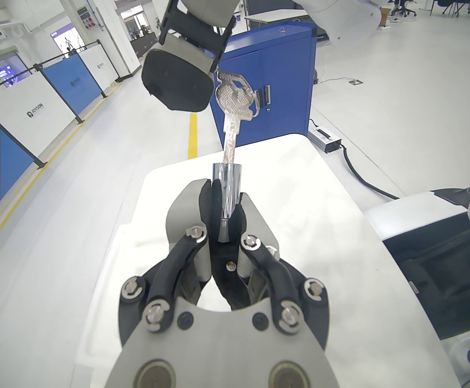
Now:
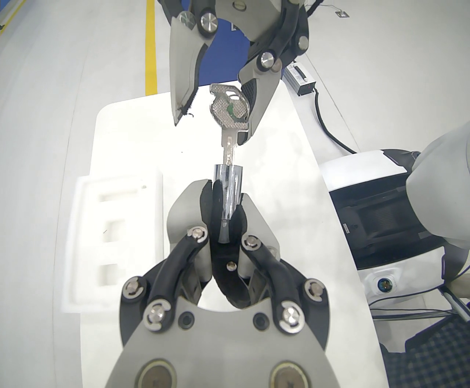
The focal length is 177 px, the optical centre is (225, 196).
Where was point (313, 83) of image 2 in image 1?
[339, 141]
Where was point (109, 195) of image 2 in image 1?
[143, 242]
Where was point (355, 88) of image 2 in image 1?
[385, 139]
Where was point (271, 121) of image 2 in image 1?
[297, 169]
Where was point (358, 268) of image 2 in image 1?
[440, 337]
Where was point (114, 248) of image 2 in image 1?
hidden
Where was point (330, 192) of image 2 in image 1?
[384, 241]
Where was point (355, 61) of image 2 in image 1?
[377, 117]
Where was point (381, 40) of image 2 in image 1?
[400, 94]
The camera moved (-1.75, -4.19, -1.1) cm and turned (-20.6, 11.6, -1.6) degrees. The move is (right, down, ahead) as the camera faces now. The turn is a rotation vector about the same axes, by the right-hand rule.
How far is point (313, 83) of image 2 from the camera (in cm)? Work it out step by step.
Match in image 1: (339, 141)
Lens distortion: small
Corrected for the turn = (339, 141) rotated by (20.6, -11.6, 1.6) degrees = (312, 74)
Parallax in y = 74 - 83 = -9 px, too small to triangulate
Depth ≈ 122.7 cm
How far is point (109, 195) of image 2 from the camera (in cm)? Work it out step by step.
Match in image 1: (143, 242)
Lens distortion: small
Corrected for the turn = (143, 242) rotated by (20.6, -11.6, 1.6) degrees = (97, 176)
Parallax in y = 176 - 195 = -19 px
Pixels from centre = 176 - 196 = -20 px
Depth = (focal length · move down - pixels from centre · move ahead) / parallax = (177 · (-4.19) - (-20) · (-1.1)) / (-19) = (-741.63 - 22) / (-19) = -763.63 / (-19) = 40.2 cm
